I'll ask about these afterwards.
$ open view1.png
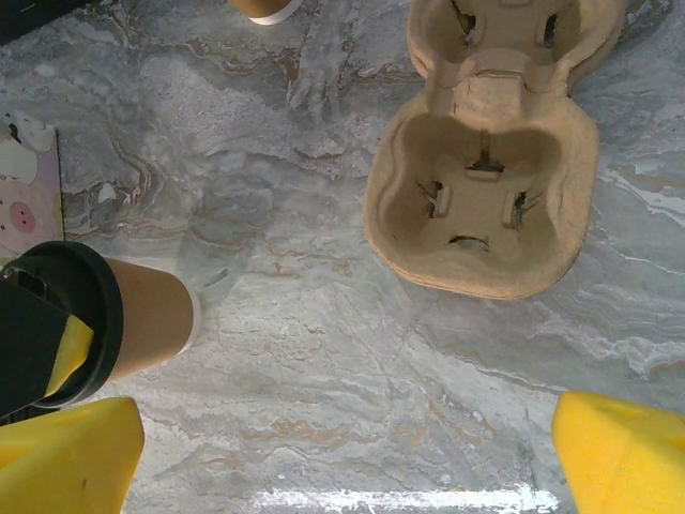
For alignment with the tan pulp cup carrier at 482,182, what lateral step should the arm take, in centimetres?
It's 8.0 cm right.

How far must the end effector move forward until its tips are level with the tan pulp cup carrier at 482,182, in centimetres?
Around 16.9 cm to go.

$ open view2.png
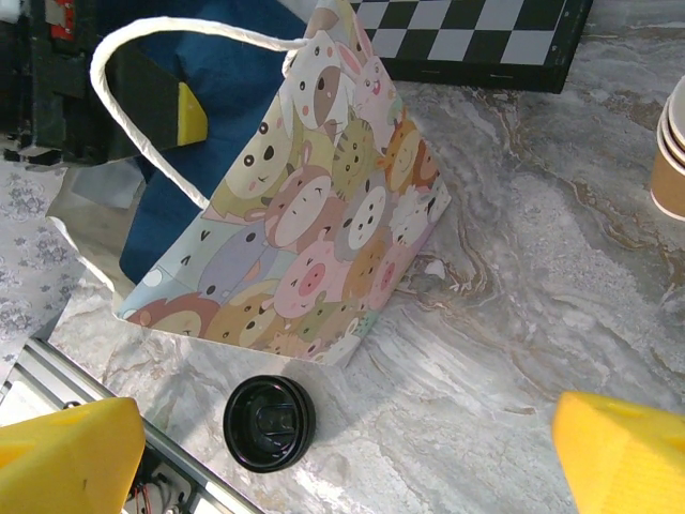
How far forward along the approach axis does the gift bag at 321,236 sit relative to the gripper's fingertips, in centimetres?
The gift bag at 321,236: 18.3 cm.

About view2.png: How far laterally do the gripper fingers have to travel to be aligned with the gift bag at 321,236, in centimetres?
It's 1.5 cm left.

